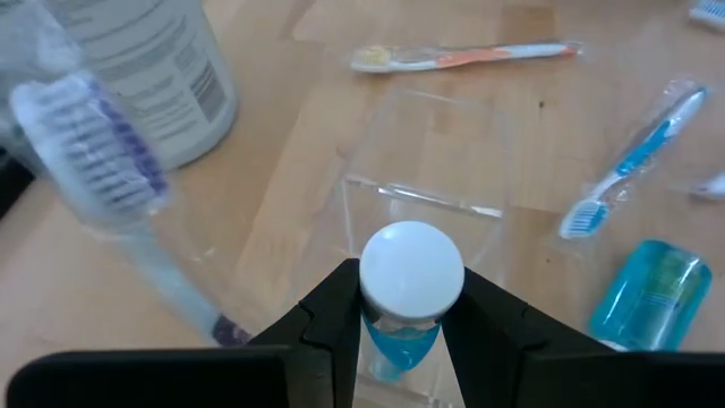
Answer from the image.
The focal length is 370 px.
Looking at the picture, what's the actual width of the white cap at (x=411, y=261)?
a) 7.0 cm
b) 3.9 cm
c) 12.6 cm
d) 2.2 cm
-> d
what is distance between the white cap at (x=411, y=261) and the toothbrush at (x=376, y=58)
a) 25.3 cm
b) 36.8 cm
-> a
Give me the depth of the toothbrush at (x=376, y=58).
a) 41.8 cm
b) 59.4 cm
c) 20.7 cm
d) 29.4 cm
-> d
